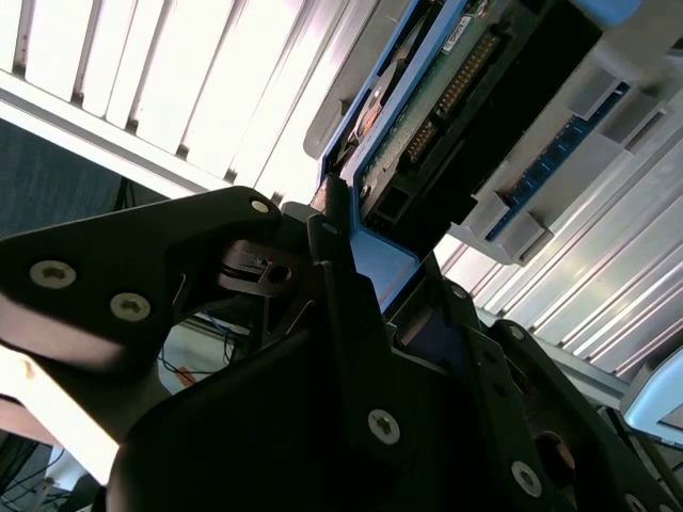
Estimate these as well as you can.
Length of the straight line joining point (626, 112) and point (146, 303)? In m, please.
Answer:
Best guess: 0.338m.
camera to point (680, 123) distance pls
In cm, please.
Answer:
It's 30.7cm away.
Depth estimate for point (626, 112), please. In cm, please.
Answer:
I'd estimate 29.2cm.
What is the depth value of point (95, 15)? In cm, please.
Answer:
It's roughly 27.4cm from the lens.
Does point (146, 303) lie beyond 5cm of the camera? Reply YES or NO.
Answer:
YES.
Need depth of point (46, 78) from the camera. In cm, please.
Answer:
Close to 29.5cm.
